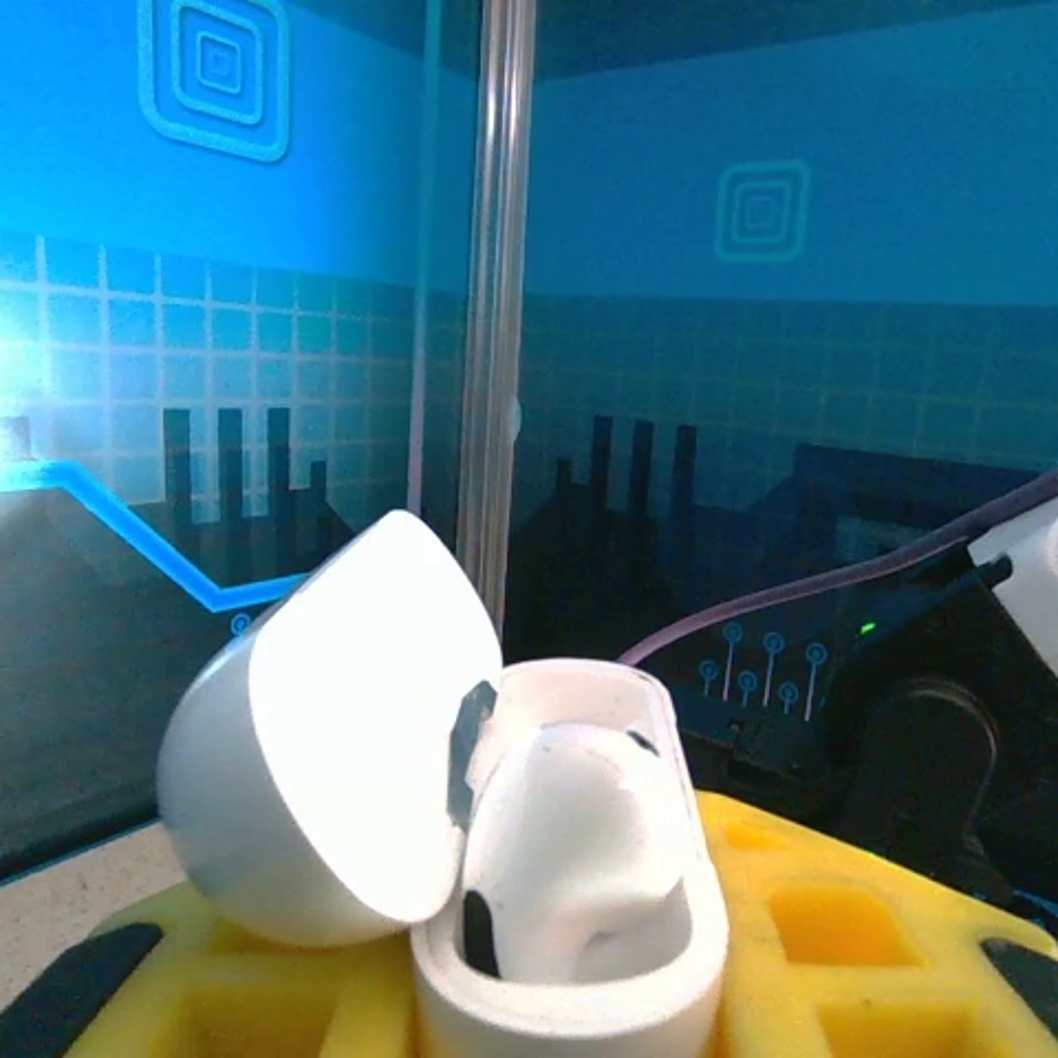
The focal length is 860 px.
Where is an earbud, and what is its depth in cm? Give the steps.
Location: (578, 836)
Opposite edges: (466, 853), (688, 853)
Apparent size = 688 - 466 = 222 px
Actual size ≈ 1.8 cm
Distance = focal length * actual size / apparent size = 860 * 1.8 / 222 = 7.0 cm
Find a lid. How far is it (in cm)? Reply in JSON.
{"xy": [371, 660], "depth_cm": 7.3}
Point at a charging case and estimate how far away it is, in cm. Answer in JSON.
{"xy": [331, 750], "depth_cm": 6.3}
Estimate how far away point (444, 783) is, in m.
0.07
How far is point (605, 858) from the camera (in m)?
0.07
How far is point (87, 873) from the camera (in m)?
0.55
